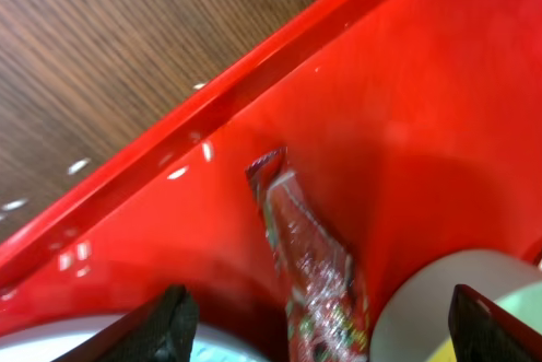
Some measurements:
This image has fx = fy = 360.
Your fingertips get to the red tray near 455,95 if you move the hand 6 centimeters right, 4 centimeters up and 8 centimeters forward.
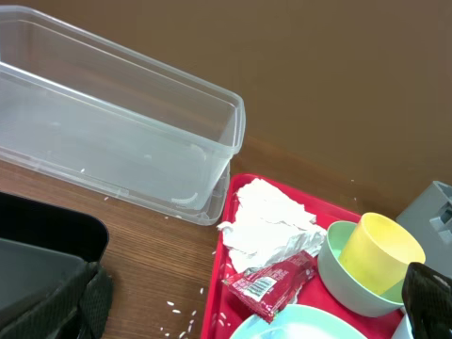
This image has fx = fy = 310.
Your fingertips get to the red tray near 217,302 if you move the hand 3 centimeters left, 15 centimeters down and 12 centimeters forward.
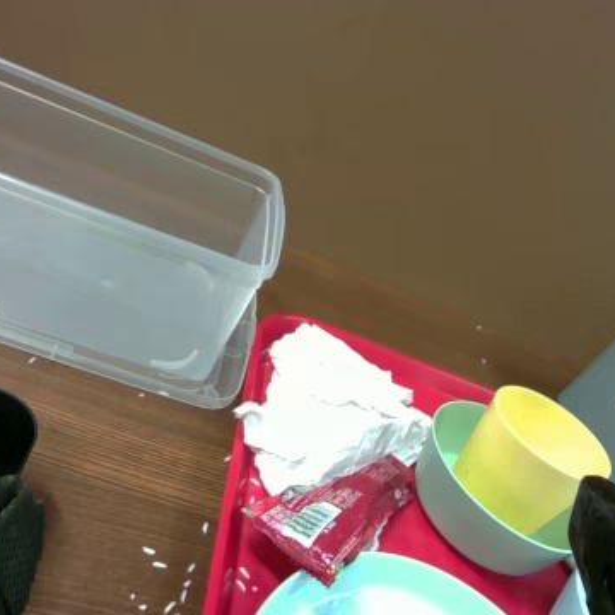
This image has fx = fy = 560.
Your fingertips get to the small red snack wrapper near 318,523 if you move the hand 1 centimeter right, 15 centimeters down and 13 centimeters forward.
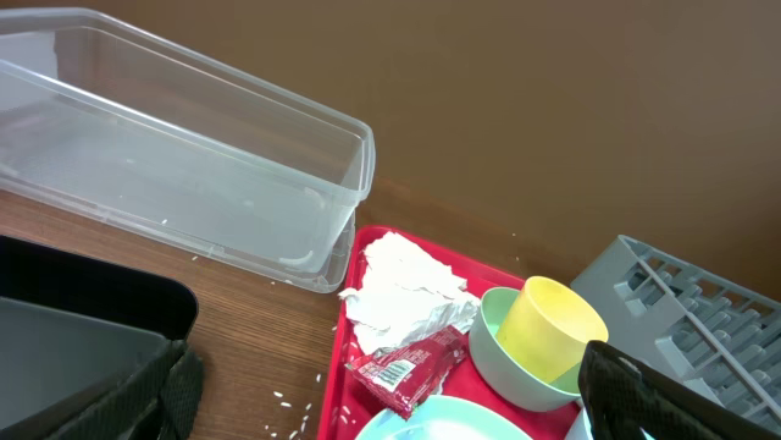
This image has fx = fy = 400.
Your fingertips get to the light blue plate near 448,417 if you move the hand 4 centimeters right, 18 centimeters down and 12 centimeters forward.
